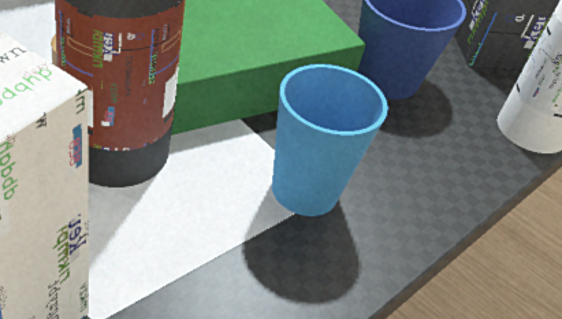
estimated depth of the surface at (559,91):
23.9 in
estimated depth of the cup at (319,151):
19.2 in
estimated depth of the surface at (410,69):
25.1 in
estimated depth of the surface at (286,17):
24.9 in
